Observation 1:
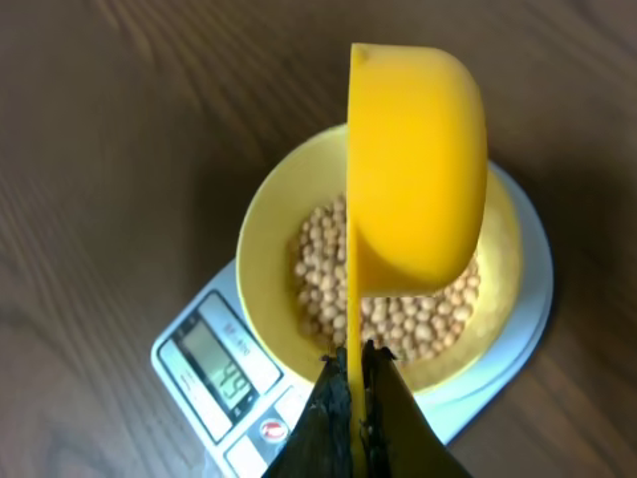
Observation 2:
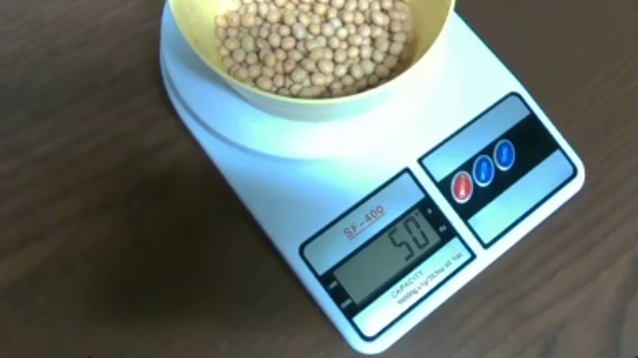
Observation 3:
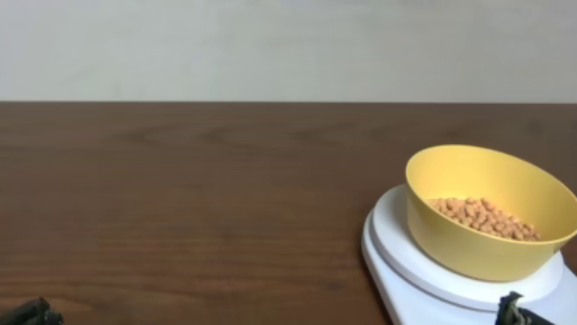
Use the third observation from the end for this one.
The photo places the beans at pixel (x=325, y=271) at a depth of 8.3 inches.
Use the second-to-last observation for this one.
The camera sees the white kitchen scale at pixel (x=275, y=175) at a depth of 10.3 inches.
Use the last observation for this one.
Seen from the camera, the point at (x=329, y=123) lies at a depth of 22.9 inches.
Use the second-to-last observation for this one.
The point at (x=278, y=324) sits 10.3 inches from the camera.
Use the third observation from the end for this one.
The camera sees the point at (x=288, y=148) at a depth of 11.9 inches.
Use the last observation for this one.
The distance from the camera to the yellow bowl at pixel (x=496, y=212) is 14.0 inches.
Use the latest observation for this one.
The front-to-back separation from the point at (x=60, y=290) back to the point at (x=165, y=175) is 5.4 inches.
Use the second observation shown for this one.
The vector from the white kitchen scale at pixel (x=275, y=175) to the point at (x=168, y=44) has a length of 3.2 inches.
